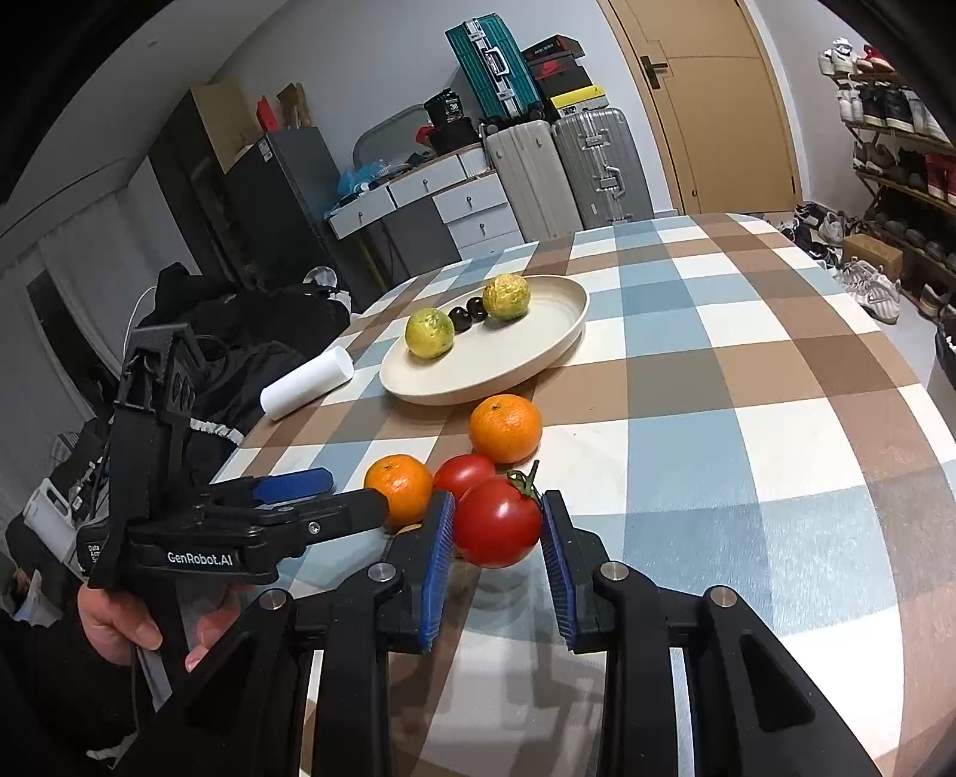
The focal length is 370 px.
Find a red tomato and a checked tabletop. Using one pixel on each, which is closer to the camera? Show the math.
Red tomato: pixel (496, 522), depth ≈ 10.6 cm
Checked tabletop: pixel (747, 370), depth ≈ 19.2 cm
Compare the depths: 10.6 < 19.2
Answer: red tomato
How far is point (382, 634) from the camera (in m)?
0.06
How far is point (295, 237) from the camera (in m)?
1.80
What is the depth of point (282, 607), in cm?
6.2
